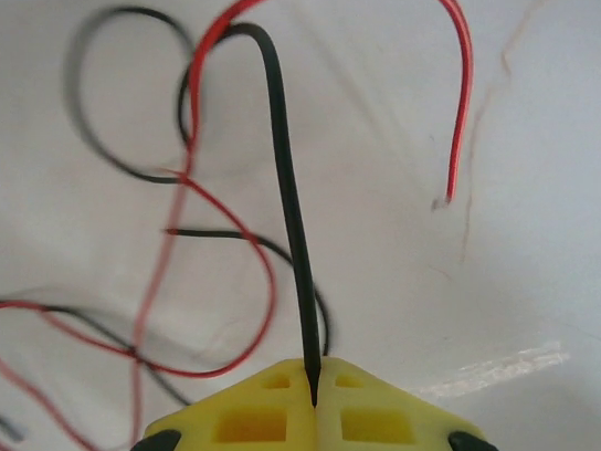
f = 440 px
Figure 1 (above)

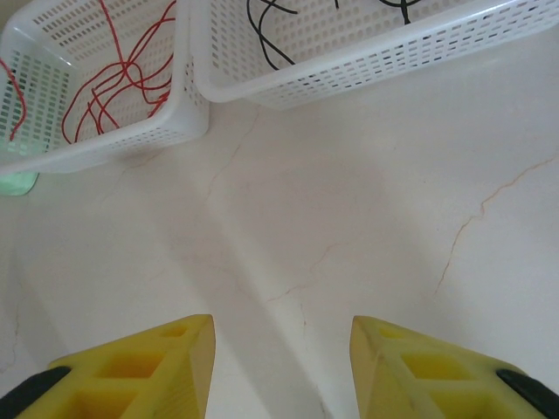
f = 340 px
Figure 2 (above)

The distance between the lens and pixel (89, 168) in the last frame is 52.1cm.
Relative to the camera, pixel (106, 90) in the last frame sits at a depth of 53.3cm.
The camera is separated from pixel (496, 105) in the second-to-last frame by 17.8cm.
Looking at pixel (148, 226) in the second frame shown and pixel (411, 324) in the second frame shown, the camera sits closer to pixel (411, 324) in the second frame shown.
